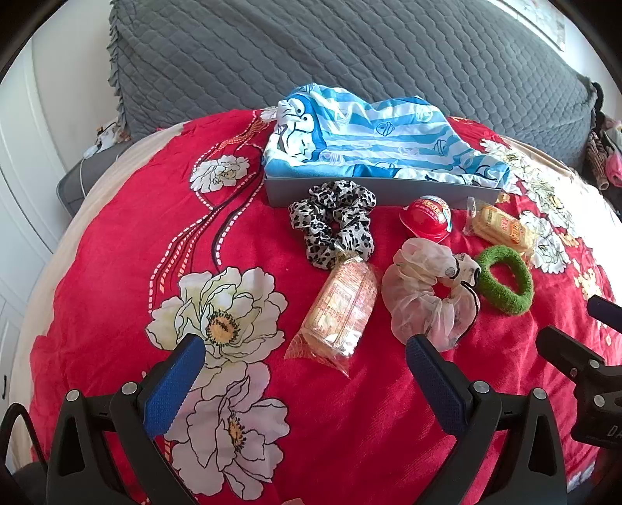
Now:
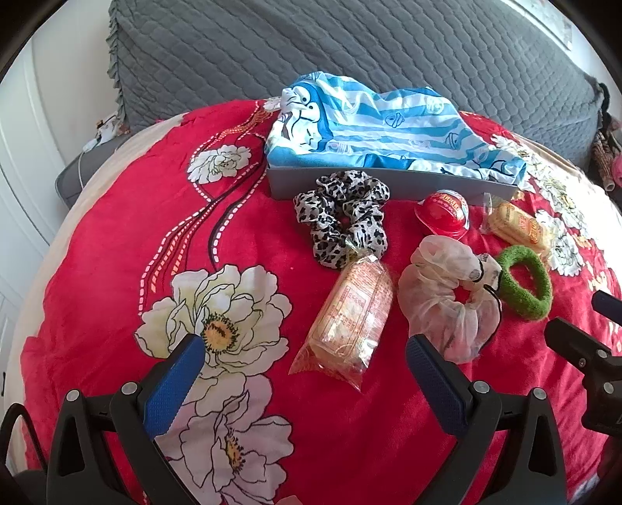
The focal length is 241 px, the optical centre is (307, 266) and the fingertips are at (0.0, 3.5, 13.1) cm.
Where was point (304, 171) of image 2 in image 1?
[298, 181]
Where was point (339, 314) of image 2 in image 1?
[327, 307]
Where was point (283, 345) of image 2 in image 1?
[279, 337]
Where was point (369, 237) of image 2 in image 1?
[356, 240]
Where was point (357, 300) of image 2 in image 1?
[344, 296]
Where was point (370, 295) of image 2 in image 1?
[355, 291]
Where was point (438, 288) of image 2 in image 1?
[418, 285]
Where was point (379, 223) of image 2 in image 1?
[366, 228]
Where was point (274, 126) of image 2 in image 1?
[270, 138]
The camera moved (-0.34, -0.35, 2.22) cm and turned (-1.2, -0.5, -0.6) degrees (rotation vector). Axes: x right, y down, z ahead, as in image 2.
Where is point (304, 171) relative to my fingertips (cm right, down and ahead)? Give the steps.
Same point in image 1: (298, 181)
Lens distortion: small
Corrected for the turn = (298, 181) rotated by (1.2, 0.5, 0.6) degrees = (301, 175)
Disparity in y = 175 - 171 = 4 px, too small to triangulate
Depth ~ 21.7 cm
Right of the camera ~ -0.3 cm
Down from the camera ~ -9.1 cm
From the fingertips = (right, down, depth) - fingertips = (-0.3, -9.1, 21.7) - (0.0, 3.5, 13.1) = (-0.3, -12.6, 8.6) cm
Between the fingers? no
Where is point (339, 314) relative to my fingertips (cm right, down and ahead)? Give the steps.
Same point in image 1: (327, 307)
Lens distortion: small
Corrected for the turn = (327, 307) rotated by (1.2, 0.5, 0.6) degrees = (329, 302)
Disparity in y = 302 - 314 = -12 px
Pixels from centre = 302 - 266 = 36 px
Depth = (focal length * move down - pixels from centre * move ahead) / disparity = (241 * (-0.35) - 36 * 2.22) / (-12) = (-84.35 - 79.92) / (-12) = -164.27 / (-12) = 13.7 cm
Right of the camera = (x - centre x) * depth / focal length = (339 - 307) * 13.7 / 241 = 1.8 cm
Down from the camera = (y - centre y) * depth / focal length = (314 - 266) * 13.7 / 241 = 2.7 cm
From the fingertips = (right, down, depth) - fingertips = (1.8, 2.7, 13.7) - (0.0, 3.5, 13.1) = (1.8, -0.8, 0.6) cm
Between the fingers? maybe
